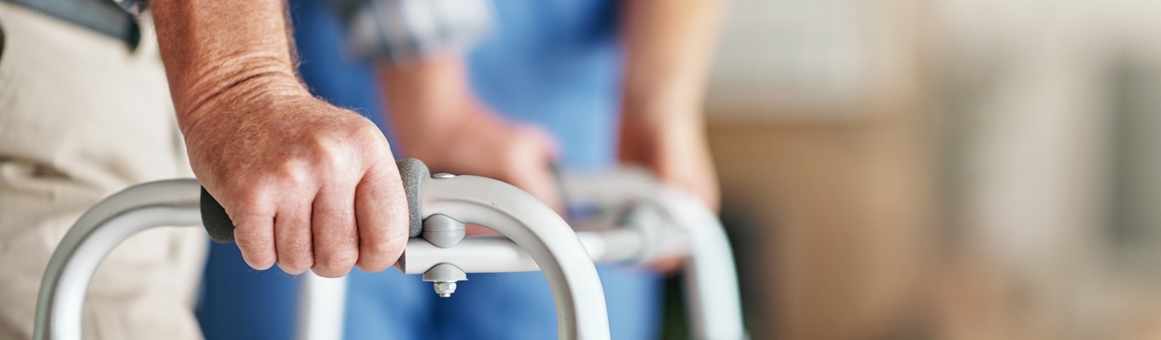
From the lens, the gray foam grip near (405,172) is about 52.0 cm away.
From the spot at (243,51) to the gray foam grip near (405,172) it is 12.2 cm.
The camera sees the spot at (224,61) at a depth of 55.4 cm.
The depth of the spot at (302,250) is 50.6 cm.
